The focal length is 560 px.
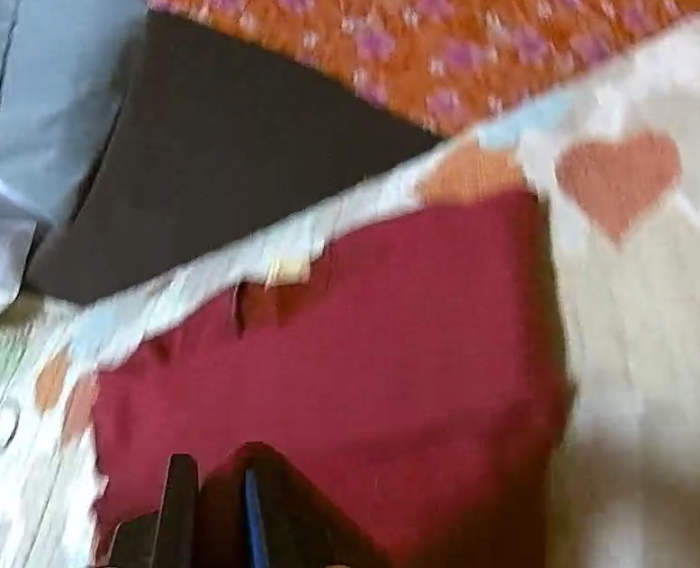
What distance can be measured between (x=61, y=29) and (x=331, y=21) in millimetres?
309

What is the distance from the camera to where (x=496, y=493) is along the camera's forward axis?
0.239 metres

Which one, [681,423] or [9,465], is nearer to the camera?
[681,423]

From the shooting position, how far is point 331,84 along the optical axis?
0.475 metres

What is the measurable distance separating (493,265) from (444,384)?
0.073 metres

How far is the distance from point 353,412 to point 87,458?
0.332 m

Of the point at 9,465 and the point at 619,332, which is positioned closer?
the point at 619,332

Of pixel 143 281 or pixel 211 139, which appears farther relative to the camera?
pixel 143 281

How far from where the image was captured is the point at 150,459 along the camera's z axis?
38.4 centimetres

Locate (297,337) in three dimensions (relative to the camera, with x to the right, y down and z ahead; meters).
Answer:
(-0.037, 0.038, 0.391)

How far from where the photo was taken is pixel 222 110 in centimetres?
50.7

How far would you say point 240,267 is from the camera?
0.536 m

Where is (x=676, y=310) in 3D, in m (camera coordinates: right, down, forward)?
(0.172, 0.009, 0.253)

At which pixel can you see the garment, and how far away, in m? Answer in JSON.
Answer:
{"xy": [347, 341], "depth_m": 0.359}

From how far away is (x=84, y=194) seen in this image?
646 millimetres

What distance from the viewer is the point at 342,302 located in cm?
39.0

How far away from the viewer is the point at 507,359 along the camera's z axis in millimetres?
266

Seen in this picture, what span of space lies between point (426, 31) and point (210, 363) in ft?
1.066
